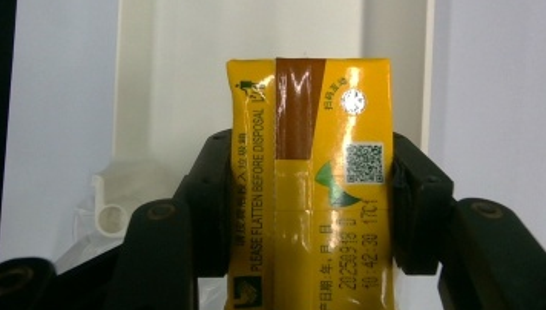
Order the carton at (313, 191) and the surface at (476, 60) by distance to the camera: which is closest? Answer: the carton at (313, 191)
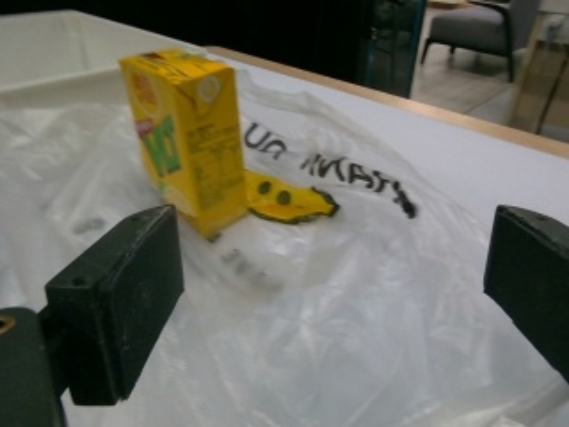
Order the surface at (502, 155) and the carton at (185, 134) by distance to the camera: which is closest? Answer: the carton at (185, 134)
